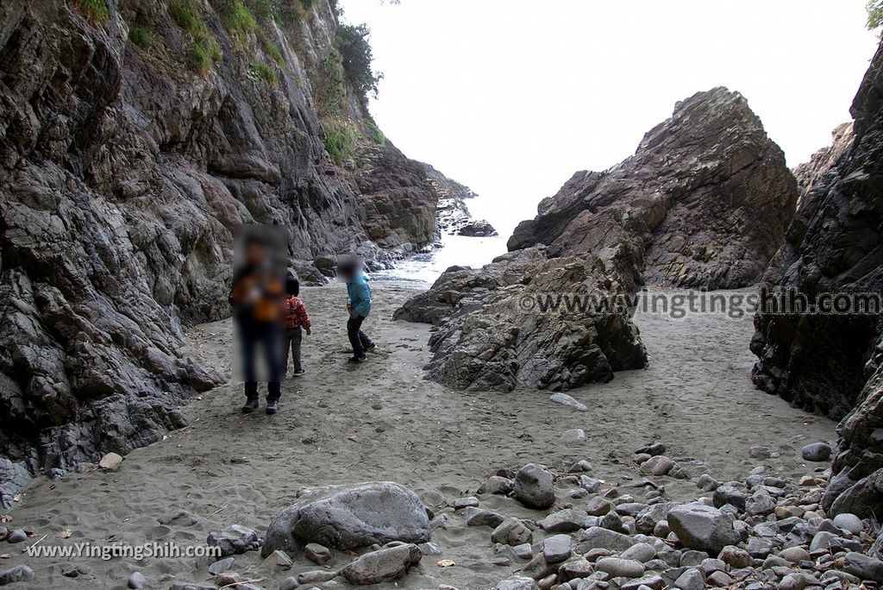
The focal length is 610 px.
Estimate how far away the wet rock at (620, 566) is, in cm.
310.0
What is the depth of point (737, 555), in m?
3.094
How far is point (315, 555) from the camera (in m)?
3.494
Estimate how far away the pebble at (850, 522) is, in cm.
336.1
